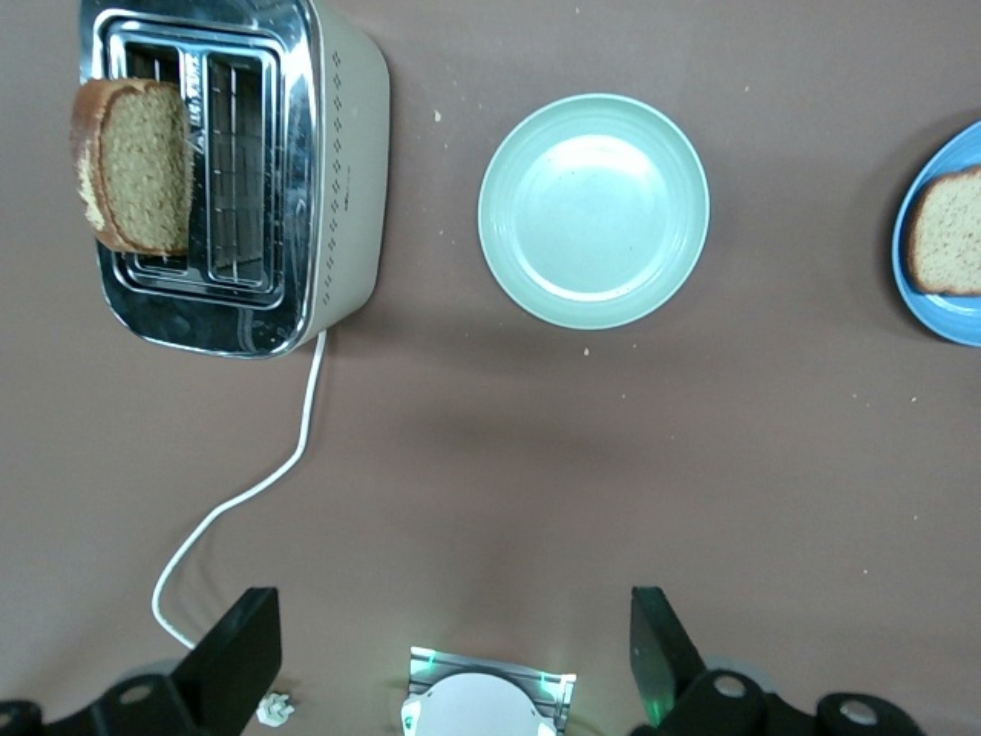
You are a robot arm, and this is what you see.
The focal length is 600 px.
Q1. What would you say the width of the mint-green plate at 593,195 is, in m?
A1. Roughly 0.198 metres

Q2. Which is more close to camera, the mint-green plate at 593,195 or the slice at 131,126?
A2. The slice

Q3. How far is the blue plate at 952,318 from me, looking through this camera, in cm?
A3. Roughly 52.3 centimetres

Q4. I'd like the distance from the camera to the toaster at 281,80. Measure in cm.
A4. Roughly 35.7 centimetres

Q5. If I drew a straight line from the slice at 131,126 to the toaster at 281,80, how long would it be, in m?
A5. Roughly 0.092 metres

